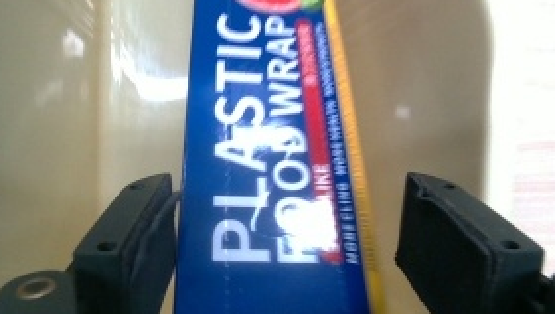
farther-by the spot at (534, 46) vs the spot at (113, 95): 7 cm
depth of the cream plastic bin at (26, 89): 15 cm
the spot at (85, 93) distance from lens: 23 cm
